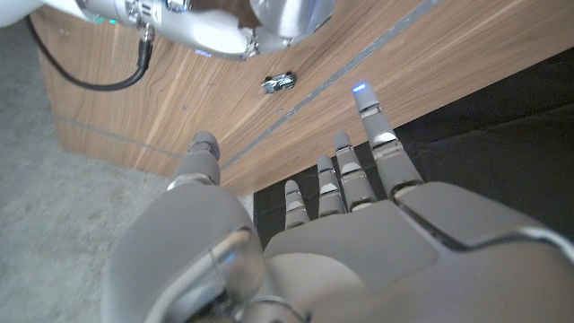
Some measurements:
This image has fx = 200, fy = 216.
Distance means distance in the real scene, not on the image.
Q1. Determine the distance from pixel (58, 23) to pixel (263, 117).
A1. 36 cm

Q2. What's the camera's distance to pixel (154, 130)?
A2. 55 cm

Q3. Pixel (263, 117) — depth?
A3. 50 cm

Q4. Give the 3D distance separating pixel (154, 130) and pixel (100, 202).
A4. 33 cm

Q5. 60 cm — is pixel (58, 23) closer than that to the camera? Return a boolean.
A5. true

Q6. Could you tell me how far apart pixel (175, 92) and pixel (153, 129) really are?
A6. 17 cm

Q7. How far away from the viewer does pixel (199, 125) sit?
A7. 52 cm

